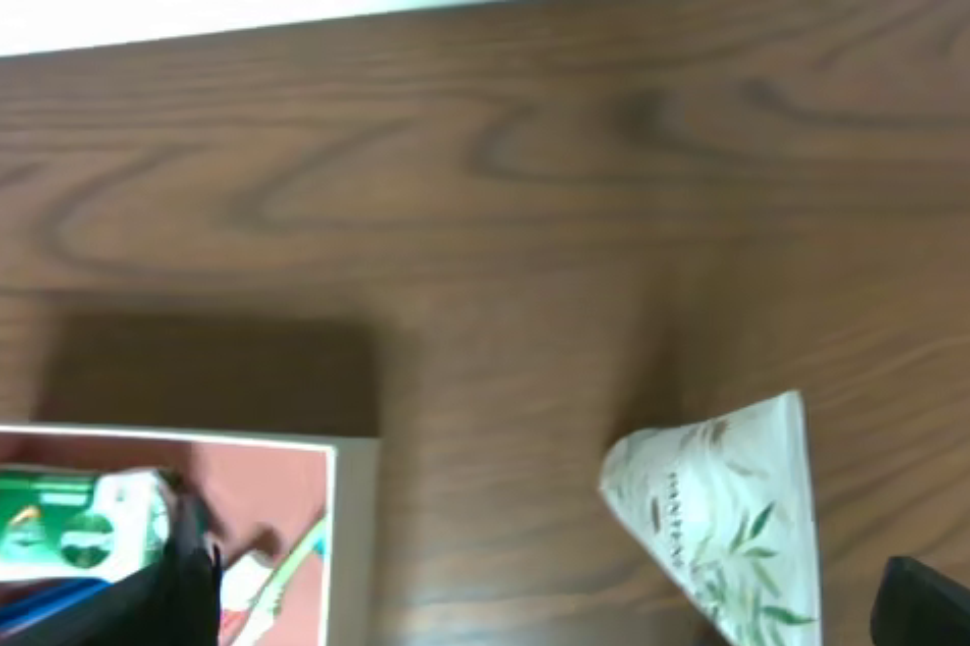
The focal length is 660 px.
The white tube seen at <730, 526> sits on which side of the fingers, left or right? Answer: Right
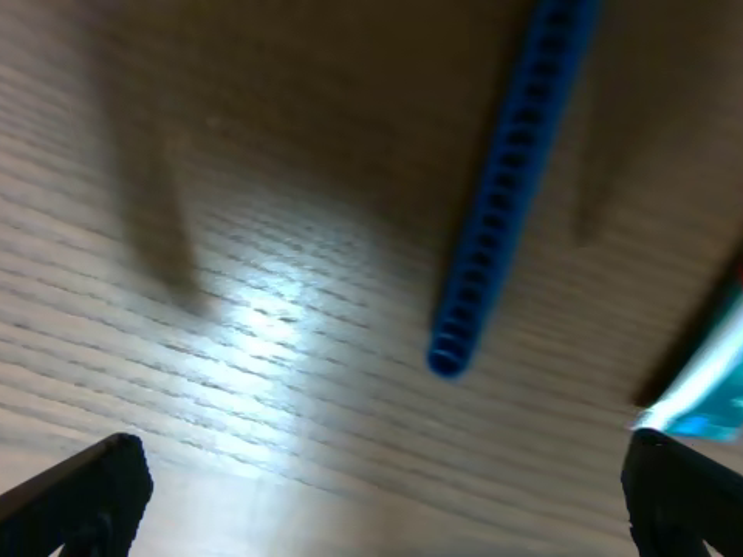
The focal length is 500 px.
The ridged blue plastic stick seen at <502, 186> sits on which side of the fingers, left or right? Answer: Right
